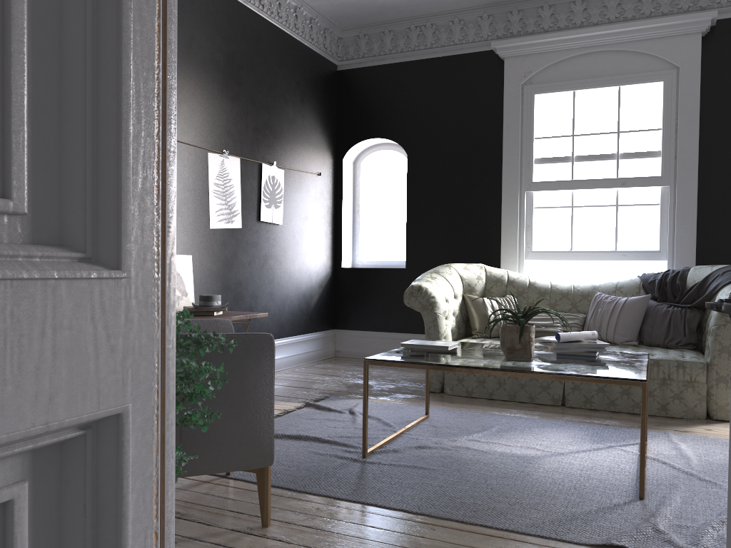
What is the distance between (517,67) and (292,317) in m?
3.55

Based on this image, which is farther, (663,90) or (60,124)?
(663,90)

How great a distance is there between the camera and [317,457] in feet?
11.6

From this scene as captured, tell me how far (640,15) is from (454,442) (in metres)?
4.82

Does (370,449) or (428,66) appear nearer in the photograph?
(370,449)

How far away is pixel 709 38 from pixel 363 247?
167 inches

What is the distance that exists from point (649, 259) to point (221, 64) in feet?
14.6

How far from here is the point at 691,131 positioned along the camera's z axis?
19.5 feet

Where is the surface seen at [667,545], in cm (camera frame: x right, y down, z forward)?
(117, 100, 245)

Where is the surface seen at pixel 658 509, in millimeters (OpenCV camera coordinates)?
(1292, 984, 2791)

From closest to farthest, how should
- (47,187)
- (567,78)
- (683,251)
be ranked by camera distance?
1. (47,187)
2. (683,251)
3. (567,78)

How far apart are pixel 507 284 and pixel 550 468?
9.69ft

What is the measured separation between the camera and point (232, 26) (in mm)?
5764

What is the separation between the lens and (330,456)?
356cm

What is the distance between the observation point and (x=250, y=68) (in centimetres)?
603

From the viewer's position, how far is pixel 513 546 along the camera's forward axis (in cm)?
244

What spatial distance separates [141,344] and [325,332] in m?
6.73

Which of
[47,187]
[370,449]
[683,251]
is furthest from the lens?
[683,251]

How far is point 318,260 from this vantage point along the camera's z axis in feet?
24.0

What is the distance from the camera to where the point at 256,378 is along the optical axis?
2.51 meters

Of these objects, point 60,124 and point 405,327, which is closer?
point 60,124

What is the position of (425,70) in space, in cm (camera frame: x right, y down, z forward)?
(68, -246, 719)

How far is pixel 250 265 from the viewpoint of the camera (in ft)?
20.0
